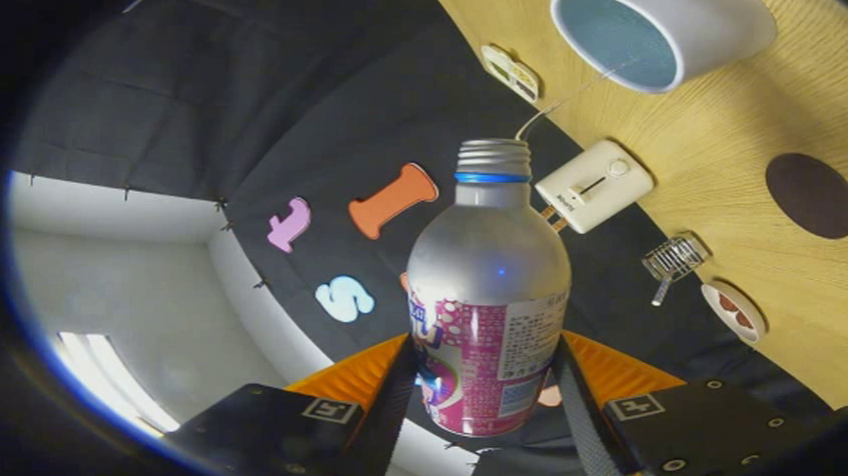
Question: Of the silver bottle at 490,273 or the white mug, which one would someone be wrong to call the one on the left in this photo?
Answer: The white mug

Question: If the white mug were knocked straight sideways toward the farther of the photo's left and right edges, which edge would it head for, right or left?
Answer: Left

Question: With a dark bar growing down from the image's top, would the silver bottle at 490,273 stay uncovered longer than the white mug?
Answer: Yes

